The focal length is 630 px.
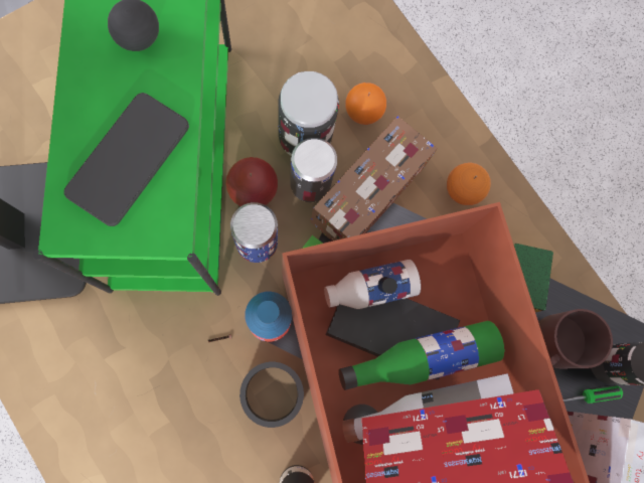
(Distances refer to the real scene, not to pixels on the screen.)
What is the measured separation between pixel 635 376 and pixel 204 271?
0.60 m

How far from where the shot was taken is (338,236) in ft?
3.12

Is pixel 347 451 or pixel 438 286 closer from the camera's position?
pixel 347 451

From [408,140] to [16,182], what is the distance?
61.5 cm

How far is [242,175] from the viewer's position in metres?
0.94

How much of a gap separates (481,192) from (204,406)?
53.1 cm

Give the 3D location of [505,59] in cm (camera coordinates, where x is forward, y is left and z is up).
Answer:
(208.5, -59.9, 59.4)

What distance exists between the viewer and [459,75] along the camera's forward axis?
206.3cm

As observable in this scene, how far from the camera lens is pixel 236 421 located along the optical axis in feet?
3.08

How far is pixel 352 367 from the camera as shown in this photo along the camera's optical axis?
0.87 meters

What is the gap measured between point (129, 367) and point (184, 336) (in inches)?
3.70

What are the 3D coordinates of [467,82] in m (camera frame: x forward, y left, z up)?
(2.060, -0.470, 0.516)

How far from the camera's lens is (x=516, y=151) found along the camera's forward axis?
2021mm

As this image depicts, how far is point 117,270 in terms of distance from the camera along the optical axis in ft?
2.67

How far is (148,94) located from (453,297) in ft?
1.81

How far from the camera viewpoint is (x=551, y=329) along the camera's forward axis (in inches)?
36.47

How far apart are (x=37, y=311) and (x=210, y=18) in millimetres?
511

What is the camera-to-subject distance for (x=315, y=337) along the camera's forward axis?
96.7cm

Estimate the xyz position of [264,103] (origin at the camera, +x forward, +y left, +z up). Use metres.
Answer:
(1.044, 0.096, 0.230)
